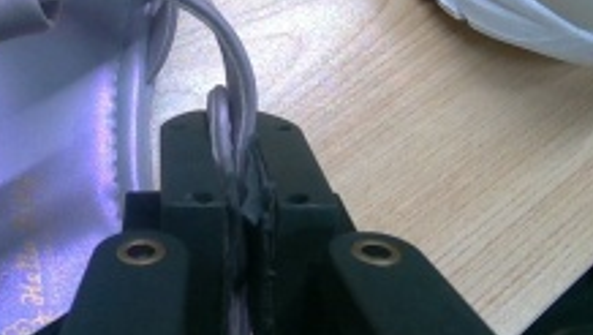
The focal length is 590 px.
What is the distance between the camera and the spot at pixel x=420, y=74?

Approximately 18.5 cm.

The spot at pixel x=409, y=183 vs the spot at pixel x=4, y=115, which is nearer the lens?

The spot at pixel x=4, y=115.

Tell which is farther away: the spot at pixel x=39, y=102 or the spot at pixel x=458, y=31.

The spot at pixel x=458, y=31.

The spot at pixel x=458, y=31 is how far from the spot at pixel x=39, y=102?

Approximately 13.1 cm.

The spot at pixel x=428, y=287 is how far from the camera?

Approximately 7.3 cm.

